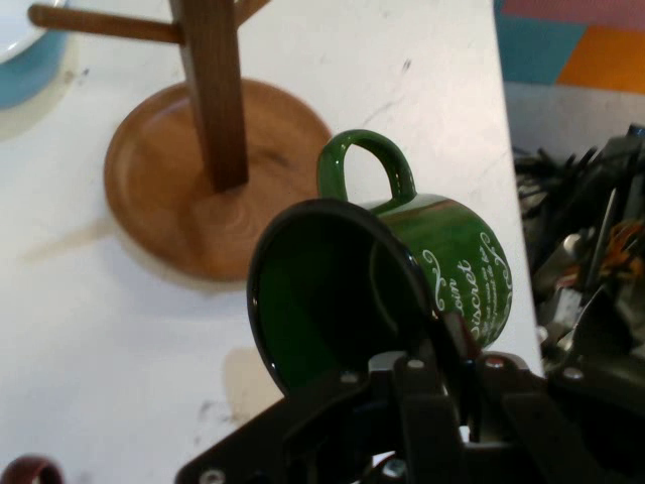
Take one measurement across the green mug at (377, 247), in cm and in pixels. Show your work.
True size ≈ 9.1 cm
Endpoints: (249, 277), (485, 223)
Apparent size = √((485 - 249)² + (277 - 223)²) = 242 px
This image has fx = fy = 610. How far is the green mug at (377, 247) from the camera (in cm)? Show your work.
Depth = focal length · true size / apparent size = 610 · 9.1 / 242 = 22.9 cm
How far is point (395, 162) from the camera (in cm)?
23.8
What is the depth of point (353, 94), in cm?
44.5
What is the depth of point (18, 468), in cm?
27.1
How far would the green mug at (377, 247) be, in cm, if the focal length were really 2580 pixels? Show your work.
Depth = focal length · true size / apparent size = 2580 · 9.1 / 242 = 97.0 cm
